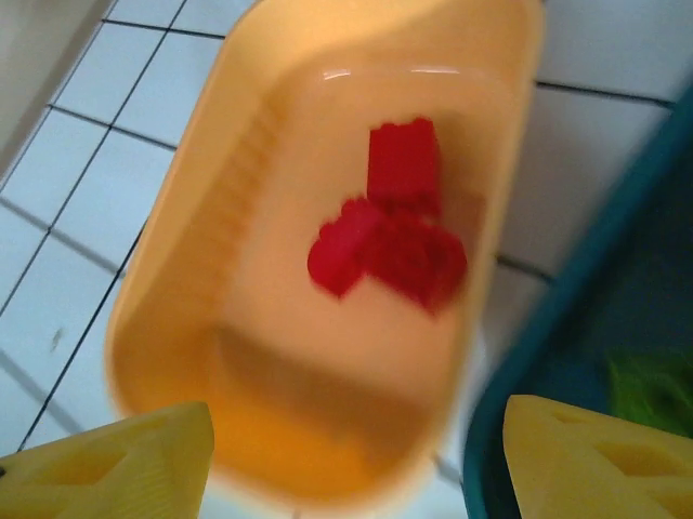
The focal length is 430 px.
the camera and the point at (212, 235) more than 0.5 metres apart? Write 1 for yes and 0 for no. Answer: 0
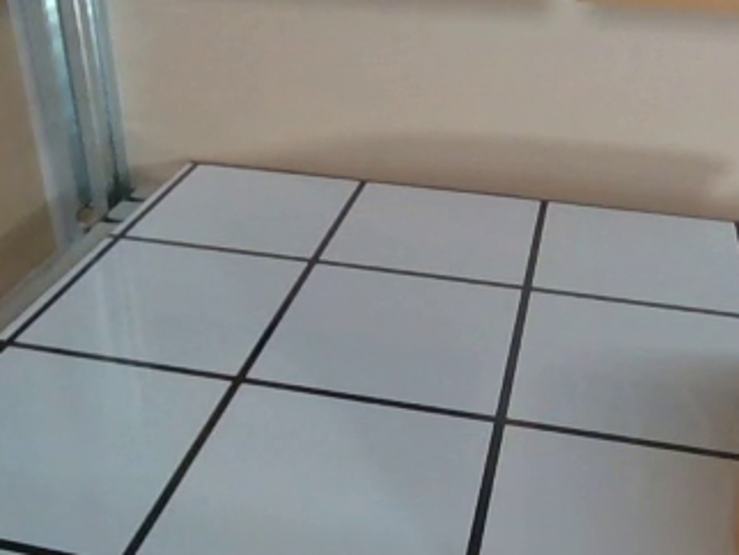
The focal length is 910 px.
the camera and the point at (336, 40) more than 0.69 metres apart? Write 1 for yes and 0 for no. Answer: 0
